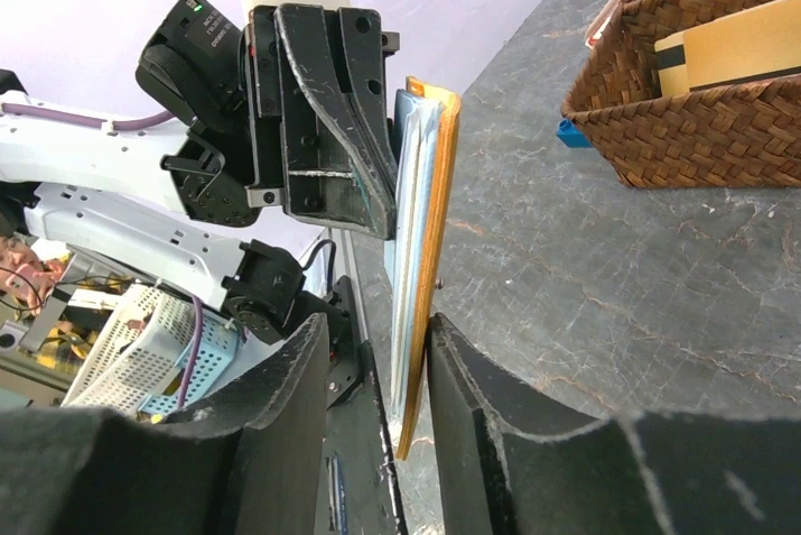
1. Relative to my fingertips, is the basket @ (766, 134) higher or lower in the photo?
higher
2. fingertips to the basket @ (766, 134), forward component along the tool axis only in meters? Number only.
0.113
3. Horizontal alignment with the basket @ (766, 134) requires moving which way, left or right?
right
